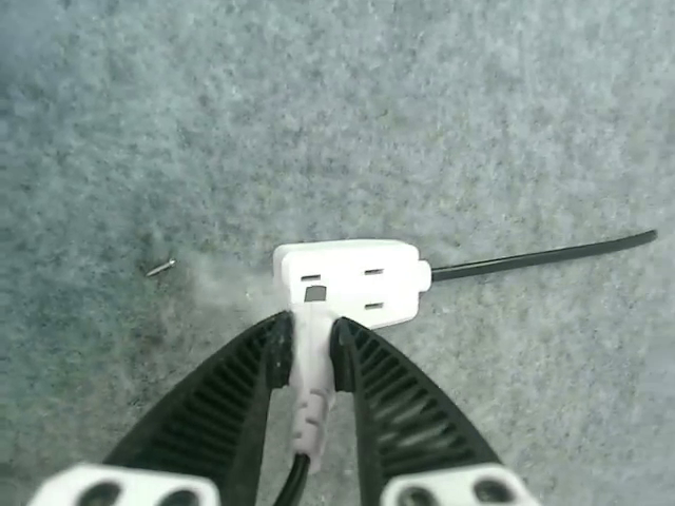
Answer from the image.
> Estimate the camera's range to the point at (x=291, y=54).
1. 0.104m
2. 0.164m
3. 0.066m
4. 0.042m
2
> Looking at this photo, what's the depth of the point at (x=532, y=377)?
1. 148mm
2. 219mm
2
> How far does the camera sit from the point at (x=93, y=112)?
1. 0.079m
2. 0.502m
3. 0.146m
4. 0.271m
3
